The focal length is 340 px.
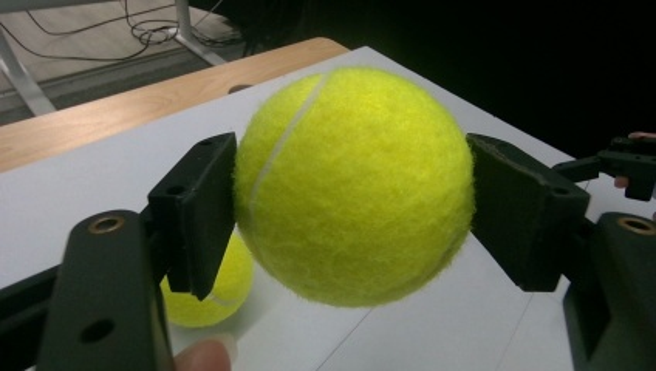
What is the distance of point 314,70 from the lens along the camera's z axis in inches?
19.95

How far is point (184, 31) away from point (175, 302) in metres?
1.985

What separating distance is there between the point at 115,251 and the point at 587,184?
1.694ft

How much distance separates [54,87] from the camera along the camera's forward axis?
1441 millimetres

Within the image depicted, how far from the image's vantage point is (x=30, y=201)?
0.901ft

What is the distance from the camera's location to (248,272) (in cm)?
21.6

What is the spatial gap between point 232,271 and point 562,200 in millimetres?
177

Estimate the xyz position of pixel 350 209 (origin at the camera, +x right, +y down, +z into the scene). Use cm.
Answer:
(0.5, 0.6, 7.9)

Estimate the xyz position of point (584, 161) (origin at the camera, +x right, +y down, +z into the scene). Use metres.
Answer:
(0.240, -0.023, 0.312)

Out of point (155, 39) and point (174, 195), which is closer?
point (174, 195)

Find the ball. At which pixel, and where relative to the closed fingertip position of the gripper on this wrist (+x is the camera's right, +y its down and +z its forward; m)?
(356,155), offset (0.002, -0.002, -0.029)

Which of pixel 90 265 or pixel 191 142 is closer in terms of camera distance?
pixel 90 265

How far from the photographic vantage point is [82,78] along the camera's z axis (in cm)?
152.5

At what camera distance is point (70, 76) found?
151.4cm

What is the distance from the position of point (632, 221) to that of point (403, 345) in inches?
8.07

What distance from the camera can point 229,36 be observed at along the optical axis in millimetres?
2000

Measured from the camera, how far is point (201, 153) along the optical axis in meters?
0.095

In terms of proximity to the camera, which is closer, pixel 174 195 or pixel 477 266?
pixel 174 195
